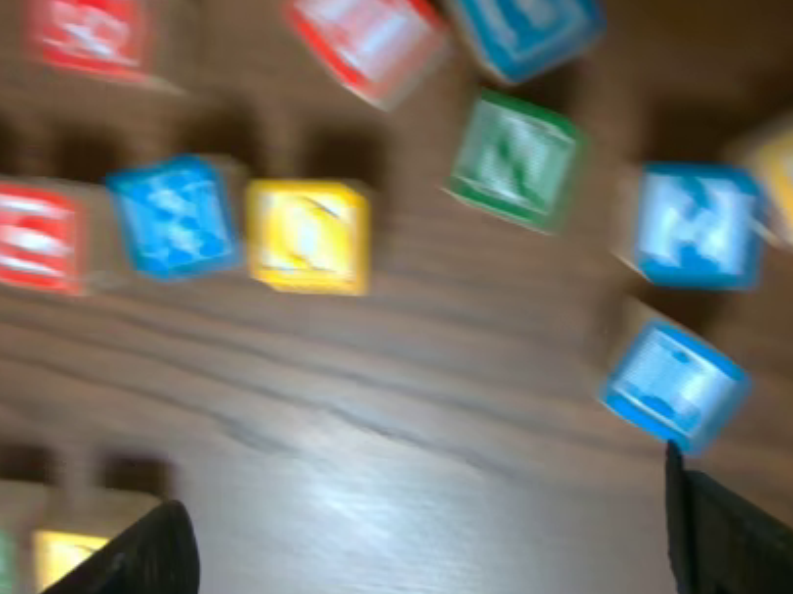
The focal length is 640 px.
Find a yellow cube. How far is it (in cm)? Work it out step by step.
Position in the image: (308, 212)
Endpoints: (249, 237), (369, 237)
Apparent size = 369 - 249 = 120 px
Real size ≈ 3.5 cm
Distance from the camera = focal length × real size / apparent size = 640 × 3.5 / 120 = 18.7 cm
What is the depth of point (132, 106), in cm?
21.1
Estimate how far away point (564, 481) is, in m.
0.23
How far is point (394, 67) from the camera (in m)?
0.17
